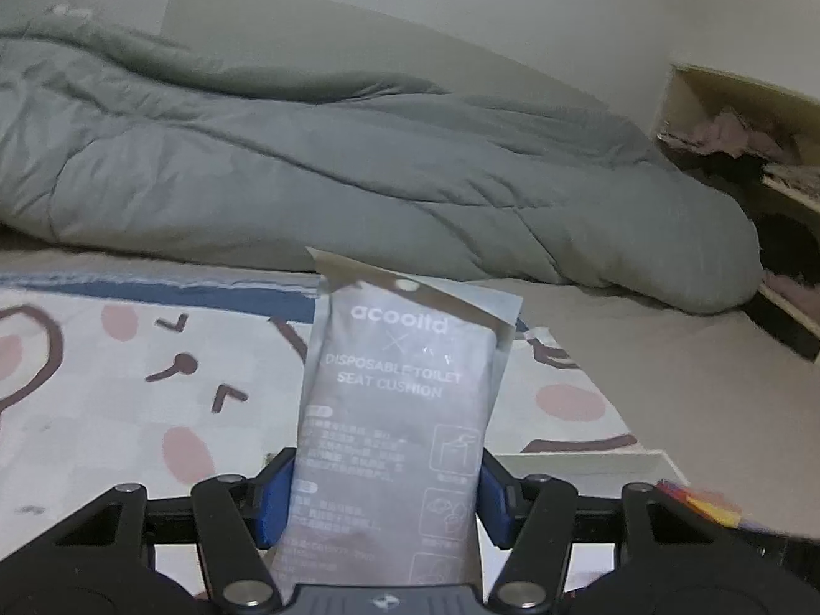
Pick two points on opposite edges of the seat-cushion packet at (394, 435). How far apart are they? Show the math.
Physical span ≈ 5.4 cm
Edges: (299, 423), (483, 447)
Span in the image = sqrt((483 - 299)^2 + (447 - 423)^2) = 186 px
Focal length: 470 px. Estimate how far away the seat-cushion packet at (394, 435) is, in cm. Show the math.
Depth = focal length * physical span / span in the image = 470 * 5.4 / 186 = 13.6 cm
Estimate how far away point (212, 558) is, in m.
0.069
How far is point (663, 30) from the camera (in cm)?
98.1
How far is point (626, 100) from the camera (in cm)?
111.2
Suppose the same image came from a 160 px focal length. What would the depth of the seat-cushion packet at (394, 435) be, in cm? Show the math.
Depth = focal length * physical span / span in the image = 160 * 5.4 / 186 = 4.6 cm
